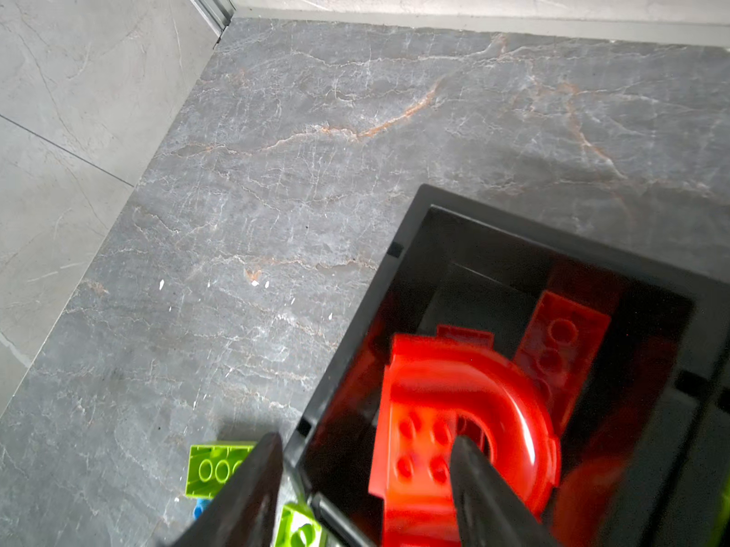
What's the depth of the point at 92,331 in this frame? 36.2 cm.
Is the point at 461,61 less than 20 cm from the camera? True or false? false
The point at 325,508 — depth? Roughly 16.1 cm from the viewpoint.
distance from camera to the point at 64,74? The camera is 38.3 cm from the point at 64,74.
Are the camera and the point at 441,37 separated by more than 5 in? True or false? true
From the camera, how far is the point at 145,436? Close to 28.6 cm.
